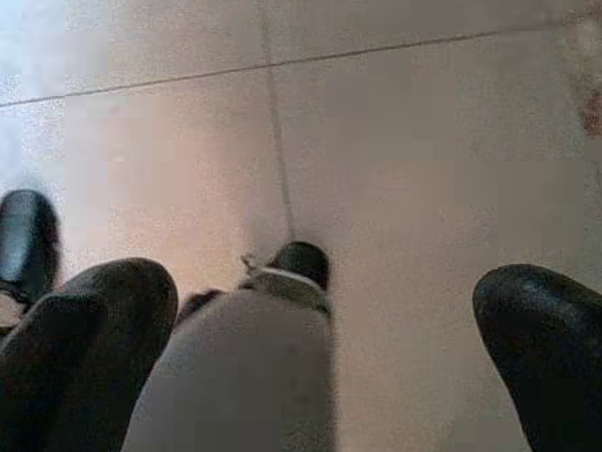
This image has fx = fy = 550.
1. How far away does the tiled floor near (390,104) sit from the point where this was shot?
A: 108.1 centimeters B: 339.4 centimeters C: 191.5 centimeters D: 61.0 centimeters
D: 61.0 centimeters
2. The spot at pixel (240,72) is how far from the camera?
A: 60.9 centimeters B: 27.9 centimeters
A: 60.9 centimeters
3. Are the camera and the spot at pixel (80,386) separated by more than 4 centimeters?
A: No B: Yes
B: Yes
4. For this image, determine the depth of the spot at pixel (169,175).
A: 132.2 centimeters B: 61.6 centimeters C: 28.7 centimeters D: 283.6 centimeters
B: 61.6 centimeters
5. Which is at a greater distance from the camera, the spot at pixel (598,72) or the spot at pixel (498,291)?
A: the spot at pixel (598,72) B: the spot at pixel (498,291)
A: the spot at pixel (598,72)
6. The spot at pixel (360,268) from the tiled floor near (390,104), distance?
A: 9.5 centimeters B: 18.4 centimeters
B: 18.4 centimeters
